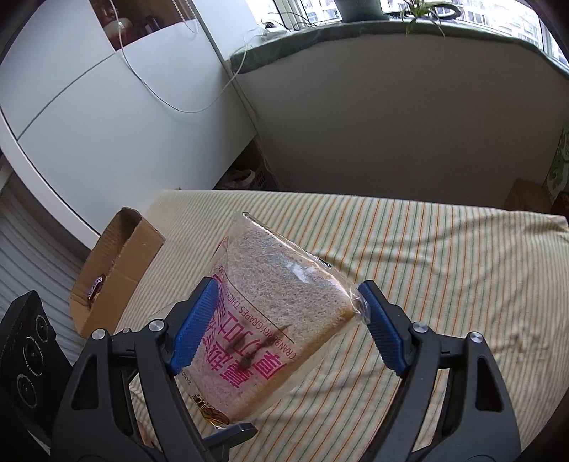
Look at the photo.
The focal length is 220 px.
Prompt: The bagged bread at (285, 302) is how far from the camera? Tell me briefly.
Response: Around 9.8 centimeters.

Prompt: The tabletop at (427, 256) is how far from the camera? Tell me briefly.
Response: Around 18.5 centimeters.

Prompt: Point (427, 170) is how far from the camera? Tell me briefly.
Response: Around 55.9 centimeters.

Prompt: Point (355, 350) is how far from the camera? Tell me briefly.
Response: Around 16.2 centimeters.

Prompt: The cardboard box at (117, 270) is how far from the camera? Tell me briefly.
Response: Around 27.5 centimeters.

Prompt: Point (274, 213) is how far from the camera? Tell me briefly.
Response: Around 29.6 centimeters.

Prompt: Is it more than 190 centimeters from the camera to point (309, 169)?
Response: nope

Prompt: Depth estimate for point (238, 132), please. Tell me briefly.
Response: The camera is 70.0 centimeters from point (238, 132).

